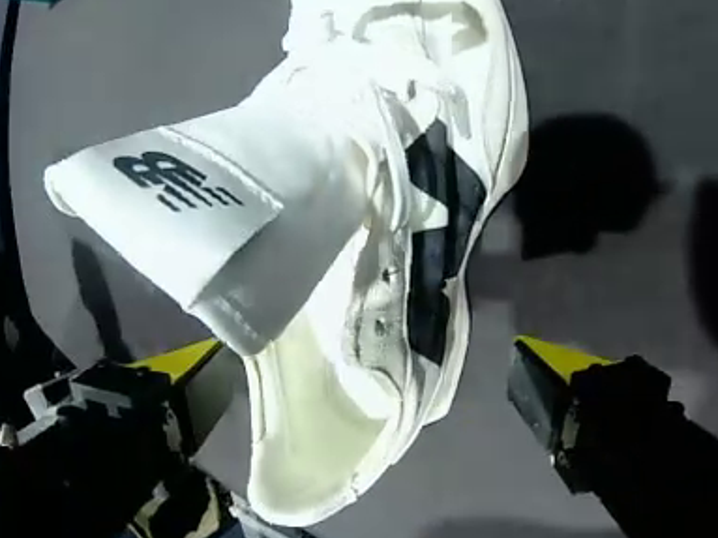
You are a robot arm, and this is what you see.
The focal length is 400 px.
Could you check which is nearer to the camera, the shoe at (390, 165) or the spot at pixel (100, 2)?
shoe at (390, 165)
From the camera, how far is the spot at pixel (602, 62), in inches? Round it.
6
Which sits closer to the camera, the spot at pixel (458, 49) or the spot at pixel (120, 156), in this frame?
spot at pixel (120, 156)
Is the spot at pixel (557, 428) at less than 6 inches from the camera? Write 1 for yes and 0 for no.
1
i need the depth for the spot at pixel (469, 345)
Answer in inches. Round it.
9
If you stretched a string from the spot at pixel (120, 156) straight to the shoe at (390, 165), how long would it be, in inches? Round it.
3
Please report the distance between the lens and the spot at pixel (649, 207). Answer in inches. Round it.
6
